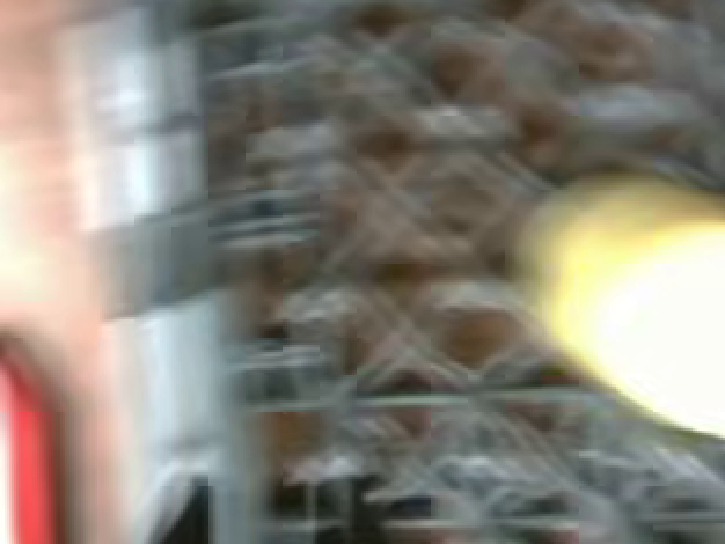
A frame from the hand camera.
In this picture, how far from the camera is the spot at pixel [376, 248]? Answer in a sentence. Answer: Along the camera's viewing axis, the spot at pixel [376, 248] is 31.7 cm out.
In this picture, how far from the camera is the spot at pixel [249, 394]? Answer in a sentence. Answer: Along the camera's viewing axis, the spot at pixel [249, 394] is 32.6 cm out.
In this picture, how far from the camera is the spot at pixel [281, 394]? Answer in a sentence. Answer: Along the camera's viewing axis, the spot at pixel [281, 394] is 32.5 cm out.
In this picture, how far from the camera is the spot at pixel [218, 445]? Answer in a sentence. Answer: Along the camera's viewing axis, the spot at pixel [218, 445] is 30.3 cm out.
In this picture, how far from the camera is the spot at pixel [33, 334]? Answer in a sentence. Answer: Along the camera's viewing axis, the spot at pixel [33, 334] is 34.7 cm out.
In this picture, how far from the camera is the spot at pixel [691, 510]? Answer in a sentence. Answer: Along the camera's viewing axis, the spot at pixel [691, 510] is 31.7 cm out.
